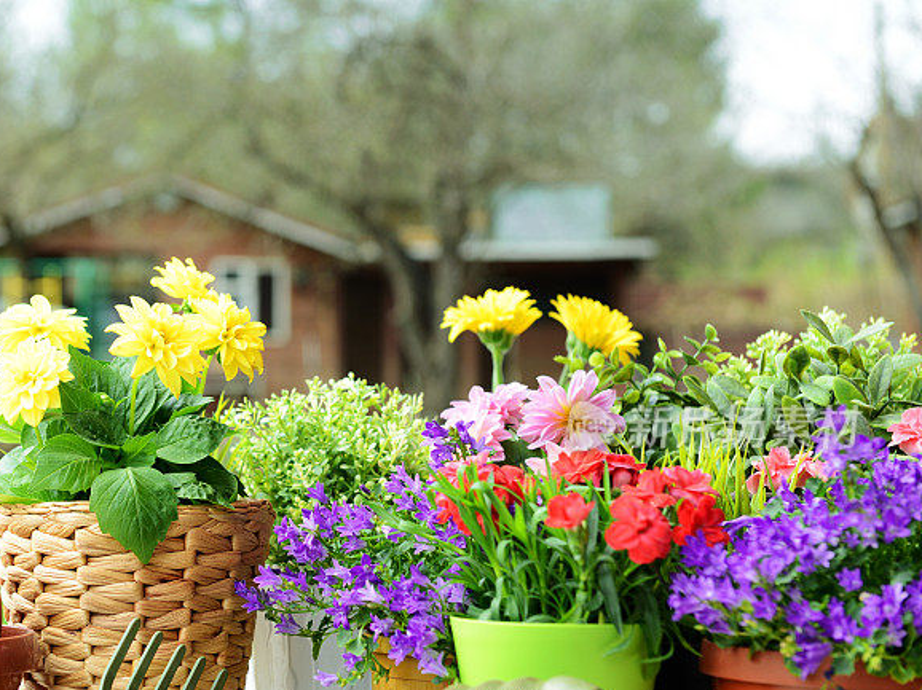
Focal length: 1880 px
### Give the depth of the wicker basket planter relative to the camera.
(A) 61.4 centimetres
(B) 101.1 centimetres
B

